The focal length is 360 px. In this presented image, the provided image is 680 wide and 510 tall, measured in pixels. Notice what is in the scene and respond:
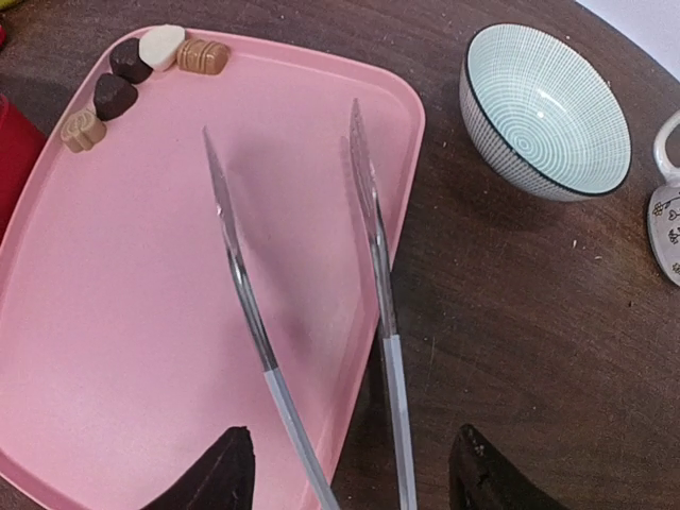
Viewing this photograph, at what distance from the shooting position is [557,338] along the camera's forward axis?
184 millimetres

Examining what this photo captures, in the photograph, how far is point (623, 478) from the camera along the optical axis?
0.540 ft

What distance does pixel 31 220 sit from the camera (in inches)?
6.38

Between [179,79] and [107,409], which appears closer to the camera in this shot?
[107,409]

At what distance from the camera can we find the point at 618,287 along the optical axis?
197 mm

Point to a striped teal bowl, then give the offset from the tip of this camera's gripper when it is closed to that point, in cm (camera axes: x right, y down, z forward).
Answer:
[544, 112], offset (12.8, -14.6, 10.6)

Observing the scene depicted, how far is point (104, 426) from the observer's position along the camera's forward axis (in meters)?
0.14

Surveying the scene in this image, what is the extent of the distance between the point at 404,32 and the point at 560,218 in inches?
6.69

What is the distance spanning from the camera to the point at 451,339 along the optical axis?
0.18m

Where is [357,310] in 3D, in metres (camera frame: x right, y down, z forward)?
(0.006, 0.028, 0.174)

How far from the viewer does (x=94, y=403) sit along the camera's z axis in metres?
0.15

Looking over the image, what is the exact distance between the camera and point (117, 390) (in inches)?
5.89

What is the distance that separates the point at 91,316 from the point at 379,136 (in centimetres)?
18.8

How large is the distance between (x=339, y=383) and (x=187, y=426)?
79 mm

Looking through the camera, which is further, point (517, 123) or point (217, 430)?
point (517, 123)

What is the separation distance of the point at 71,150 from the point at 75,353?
122mm

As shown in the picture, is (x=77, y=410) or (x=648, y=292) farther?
(x=648, y=292)

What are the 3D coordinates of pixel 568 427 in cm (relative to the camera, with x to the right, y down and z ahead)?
(13.5, 10.6, 17.1)
